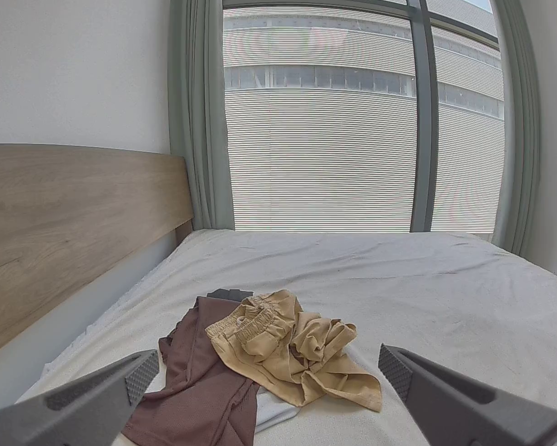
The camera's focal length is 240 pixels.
Operator: The spot at pixel column 389, row 153 nearer to the lens than the spot at pixel column 336, row 402? Reply YES or NO.
Robot: NO
Operator: What's the distance from my viewpoint to the spot at pixel column 84, row 362?
Robot: approx. 0.36 metres
Operator: From where the camera sits, does the spot at pixel column 417, row 297 lie nearer than the spot at pixel column 311, row 85? Reply YES or NO.
Robot: YES
Operator: What is the depth value of the spot at pixel column 281, row 174?
Robot: approx. 1.55 metres
Operator: In this picture, how far from the camera is the spot at pixel column 196, row 166?
Robot: approx. 1.37 metres
Operator: Compute the norm of the vector from the spot at pixel column 417, row 297 to the spot at pixel column 389, row 153.
Robot: approx. 1.18 metres
